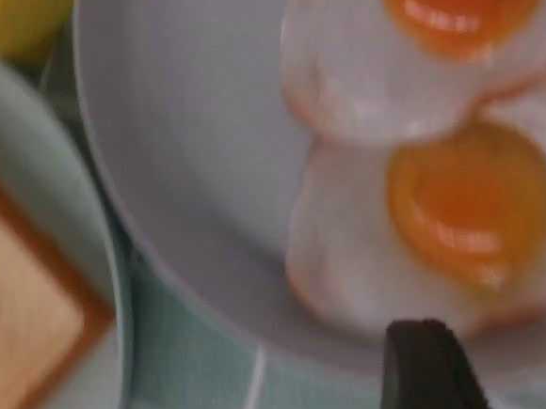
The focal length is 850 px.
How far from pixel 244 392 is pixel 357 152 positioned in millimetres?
81

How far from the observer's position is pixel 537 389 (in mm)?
229

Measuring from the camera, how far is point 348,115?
0.232 m

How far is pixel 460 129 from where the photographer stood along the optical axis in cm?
22.5

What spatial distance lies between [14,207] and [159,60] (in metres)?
0.067

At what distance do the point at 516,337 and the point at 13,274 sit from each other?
14.9 centimetres

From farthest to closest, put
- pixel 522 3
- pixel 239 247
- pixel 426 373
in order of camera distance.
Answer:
pixel 239 247
pixel 522 3
pixel 426 373

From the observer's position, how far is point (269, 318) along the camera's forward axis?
0.234 metres

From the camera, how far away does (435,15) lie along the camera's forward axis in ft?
0.705

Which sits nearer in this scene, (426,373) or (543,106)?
(426,373)

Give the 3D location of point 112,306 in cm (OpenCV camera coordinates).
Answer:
(-5.0, 3.2, 26.3)

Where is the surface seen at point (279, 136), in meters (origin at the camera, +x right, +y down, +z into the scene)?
(0.002, -0.020, 0.250)

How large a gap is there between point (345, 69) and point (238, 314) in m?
0.073

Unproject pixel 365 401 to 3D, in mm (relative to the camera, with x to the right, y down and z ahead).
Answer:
(26, 55, 245)

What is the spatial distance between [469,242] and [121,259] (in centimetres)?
10.7

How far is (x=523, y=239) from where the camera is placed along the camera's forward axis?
0.213 m

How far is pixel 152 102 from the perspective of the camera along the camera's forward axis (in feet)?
0.860

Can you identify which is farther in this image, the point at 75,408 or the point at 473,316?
the point at 75,408

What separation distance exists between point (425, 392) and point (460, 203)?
0.426 feet

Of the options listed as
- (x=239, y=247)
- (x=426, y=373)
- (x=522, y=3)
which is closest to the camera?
(x=426, y=373)

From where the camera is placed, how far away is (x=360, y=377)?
22.1 centimetres

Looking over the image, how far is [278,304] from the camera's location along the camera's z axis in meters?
0.236
